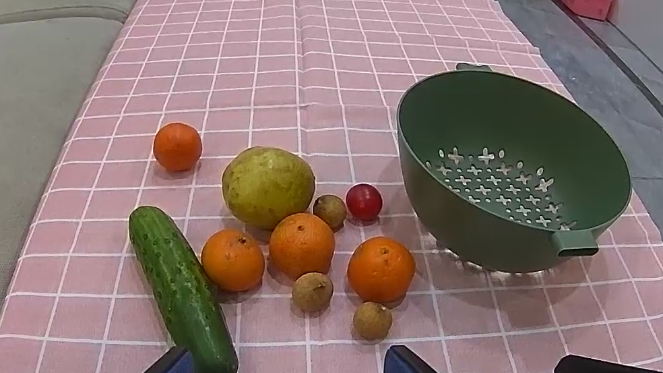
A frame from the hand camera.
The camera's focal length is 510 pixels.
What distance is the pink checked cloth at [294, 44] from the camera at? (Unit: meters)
approx. 0.602m

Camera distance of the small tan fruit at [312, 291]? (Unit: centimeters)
approx. 32.9cm

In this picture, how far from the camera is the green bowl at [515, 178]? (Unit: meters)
approx. 0.433m

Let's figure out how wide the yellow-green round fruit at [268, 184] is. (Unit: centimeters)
approx. 6.6cm

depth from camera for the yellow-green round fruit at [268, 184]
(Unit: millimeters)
approx. 354mm

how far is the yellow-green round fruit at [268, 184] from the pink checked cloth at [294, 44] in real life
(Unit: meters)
approx. 0.323m

